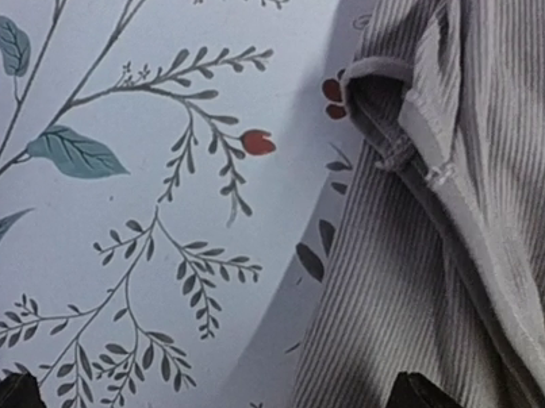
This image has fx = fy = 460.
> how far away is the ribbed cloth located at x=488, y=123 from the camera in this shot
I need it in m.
Around 0.108 meters.
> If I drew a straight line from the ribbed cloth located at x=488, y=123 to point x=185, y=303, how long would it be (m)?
About 0.101 meters, straight-line.
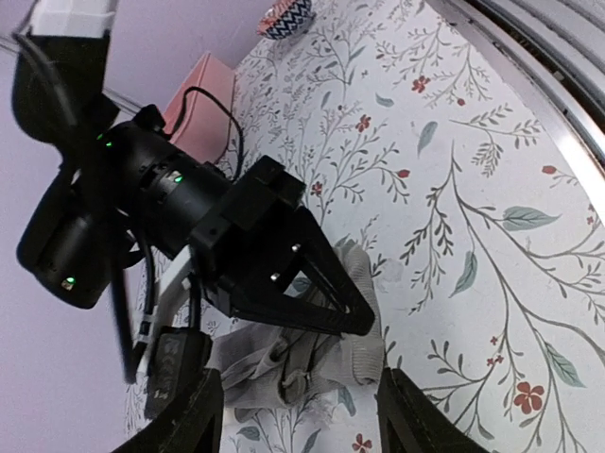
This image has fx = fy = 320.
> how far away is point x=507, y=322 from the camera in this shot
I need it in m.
Around 0.136 meters.
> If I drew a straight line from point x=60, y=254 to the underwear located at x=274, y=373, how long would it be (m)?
About 0.168 meters, straight-line.
